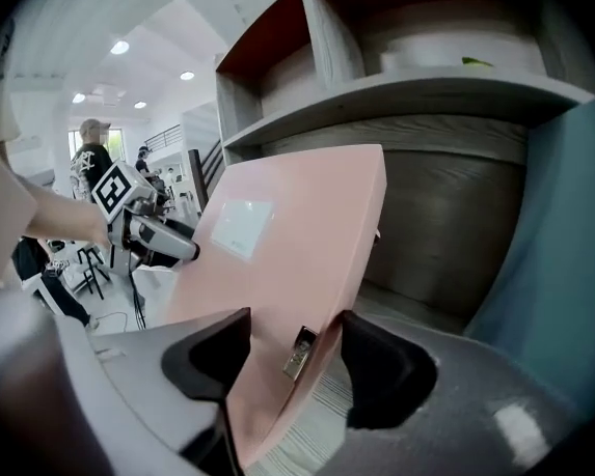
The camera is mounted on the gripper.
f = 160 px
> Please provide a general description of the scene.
A gripper with black fingertips is positioned at the edge of a pink, box-like object with a metal fitting on its side, while a second gripper bearing a black-and-white marker is at the object's far side. Wooden shelving stands behind the object. In the background, people are present in a bright room with white walls and ceiling lights.
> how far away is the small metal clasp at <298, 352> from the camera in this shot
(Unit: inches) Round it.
4
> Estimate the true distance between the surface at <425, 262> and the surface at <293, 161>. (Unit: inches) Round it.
11
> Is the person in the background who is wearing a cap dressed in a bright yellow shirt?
No, the shirt is black.
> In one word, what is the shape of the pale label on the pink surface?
Rectangular
